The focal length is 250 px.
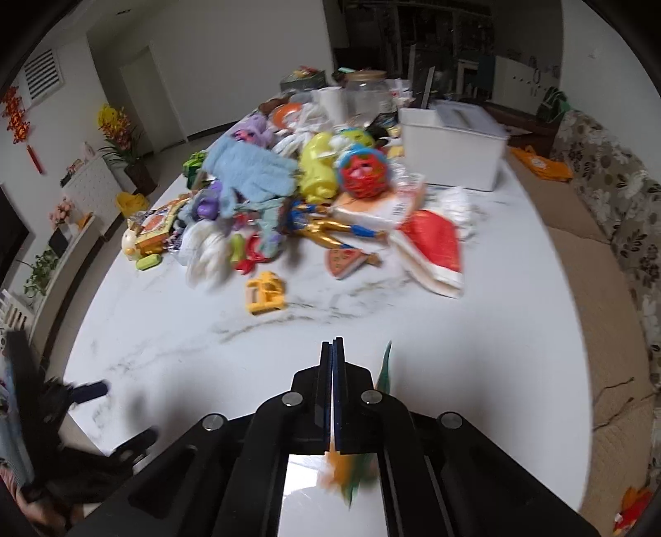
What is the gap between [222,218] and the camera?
329mm

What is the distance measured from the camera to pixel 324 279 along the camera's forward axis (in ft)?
0.935

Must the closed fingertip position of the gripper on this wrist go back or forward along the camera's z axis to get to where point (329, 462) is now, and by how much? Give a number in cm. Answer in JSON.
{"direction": "forward", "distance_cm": 4.7}

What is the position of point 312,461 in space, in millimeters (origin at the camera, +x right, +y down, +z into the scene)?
(-18, 148, 178)

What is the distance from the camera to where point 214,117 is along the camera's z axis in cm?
270.7

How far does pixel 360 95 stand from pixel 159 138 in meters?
4.251

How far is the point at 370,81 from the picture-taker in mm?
421

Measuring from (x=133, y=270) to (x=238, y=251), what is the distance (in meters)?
0.237

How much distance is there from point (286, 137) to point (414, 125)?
7.98 inches

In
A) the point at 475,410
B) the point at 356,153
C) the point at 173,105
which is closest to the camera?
the point at 475,410

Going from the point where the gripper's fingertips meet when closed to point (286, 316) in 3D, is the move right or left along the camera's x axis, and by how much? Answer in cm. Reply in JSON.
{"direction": "left", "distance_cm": 5.0}

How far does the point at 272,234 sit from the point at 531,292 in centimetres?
31.3

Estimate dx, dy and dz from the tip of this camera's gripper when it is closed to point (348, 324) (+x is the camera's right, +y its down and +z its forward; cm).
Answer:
(1.4, 0.1, 12.1)

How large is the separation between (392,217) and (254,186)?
0.592 feet

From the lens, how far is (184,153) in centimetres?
268.3

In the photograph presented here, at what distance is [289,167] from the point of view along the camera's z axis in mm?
307

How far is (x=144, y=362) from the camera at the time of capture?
0.806 ft

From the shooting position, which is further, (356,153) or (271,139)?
(271,139)

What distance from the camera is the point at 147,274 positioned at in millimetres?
334

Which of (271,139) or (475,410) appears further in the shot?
(271,139)

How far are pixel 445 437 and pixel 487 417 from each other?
0.572ft

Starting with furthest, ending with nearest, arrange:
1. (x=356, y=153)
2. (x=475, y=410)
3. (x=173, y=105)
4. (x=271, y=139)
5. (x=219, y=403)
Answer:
(x=173, y=105) → (x=271, y=139) → (x=356, y=153) → (x=219, y=403) → (x=475, y=410)

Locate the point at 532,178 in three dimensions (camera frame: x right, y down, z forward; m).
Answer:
(1.050, -0.568, 0.944)

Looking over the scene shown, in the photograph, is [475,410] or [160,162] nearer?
[475,410]

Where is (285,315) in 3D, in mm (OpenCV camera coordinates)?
(-51, 31, 264)

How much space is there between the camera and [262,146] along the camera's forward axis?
1.098 feet

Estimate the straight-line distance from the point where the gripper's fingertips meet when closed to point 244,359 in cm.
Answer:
14.8
